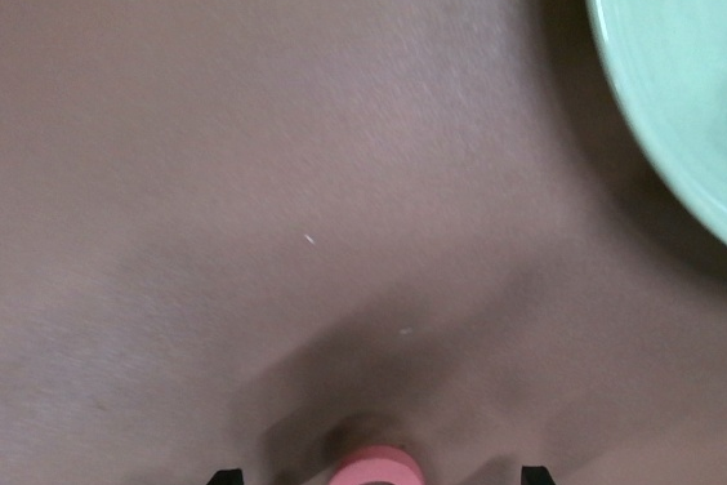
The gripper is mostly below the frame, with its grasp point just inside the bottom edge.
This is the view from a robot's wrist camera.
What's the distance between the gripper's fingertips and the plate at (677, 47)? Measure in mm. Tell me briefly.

Close to 156 millimetres.

